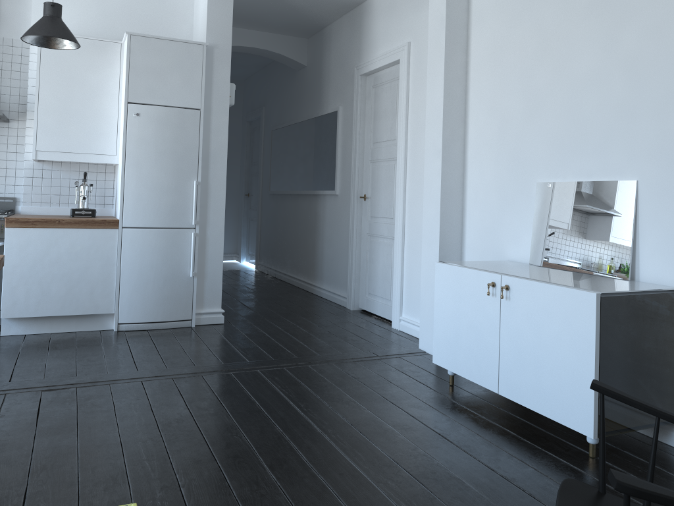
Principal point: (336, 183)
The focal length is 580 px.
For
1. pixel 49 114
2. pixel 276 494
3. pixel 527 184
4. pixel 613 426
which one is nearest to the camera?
pixel 276 494

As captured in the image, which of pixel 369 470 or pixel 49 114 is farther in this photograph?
pixel 49 114

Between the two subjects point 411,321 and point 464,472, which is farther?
point 411,321

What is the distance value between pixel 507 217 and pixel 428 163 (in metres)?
0.78

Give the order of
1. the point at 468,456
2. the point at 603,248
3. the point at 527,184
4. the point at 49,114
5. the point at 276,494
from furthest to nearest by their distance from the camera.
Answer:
the point at 49,114, the point at 527,184, the point at 603,248, the point at 468,456, the point at 276,494

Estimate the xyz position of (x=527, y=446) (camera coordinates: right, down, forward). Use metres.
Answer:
(0.87, 1.19, 2.63)

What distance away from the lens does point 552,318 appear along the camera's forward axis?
2672 mm

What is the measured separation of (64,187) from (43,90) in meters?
0.88

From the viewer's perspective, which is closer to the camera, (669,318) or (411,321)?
(411,321)

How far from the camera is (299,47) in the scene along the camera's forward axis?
7230 millimetres

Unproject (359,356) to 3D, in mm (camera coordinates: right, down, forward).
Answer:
(154, 1204, 4056)

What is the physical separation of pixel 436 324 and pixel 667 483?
1.44 metres

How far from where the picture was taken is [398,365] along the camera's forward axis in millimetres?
3863

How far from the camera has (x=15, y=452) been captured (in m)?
2.40

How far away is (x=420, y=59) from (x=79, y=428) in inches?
142

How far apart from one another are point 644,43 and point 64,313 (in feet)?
14.0

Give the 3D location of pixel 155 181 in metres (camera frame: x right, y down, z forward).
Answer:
(-1.47, -0.02, 4.67)

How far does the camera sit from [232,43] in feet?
22.6

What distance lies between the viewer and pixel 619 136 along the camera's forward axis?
3.04 meters

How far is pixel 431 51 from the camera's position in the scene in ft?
14.2

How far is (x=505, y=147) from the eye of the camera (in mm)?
3850

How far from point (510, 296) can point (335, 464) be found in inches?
47.0

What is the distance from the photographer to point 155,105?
186 inches
